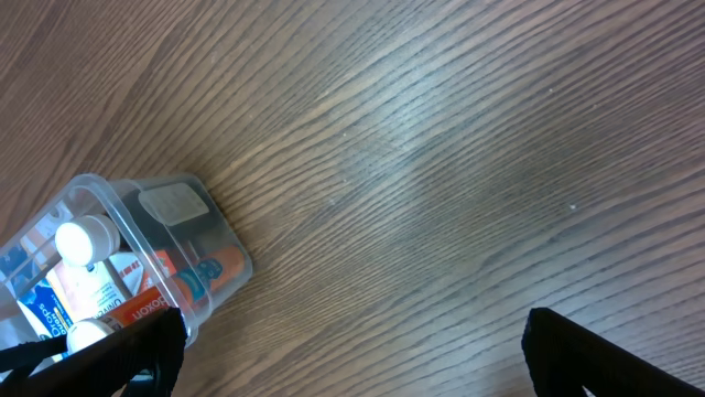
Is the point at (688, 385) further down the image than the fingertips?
yes
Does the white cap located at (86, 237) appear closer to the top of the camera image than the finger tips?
yes
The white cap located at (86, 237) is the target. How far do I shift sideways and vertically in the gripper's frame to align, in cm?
left: 15.9 centimetres; down: 3.9 centimetres
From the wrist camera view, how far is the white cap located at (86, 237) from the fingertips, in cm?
19.7 centimetres
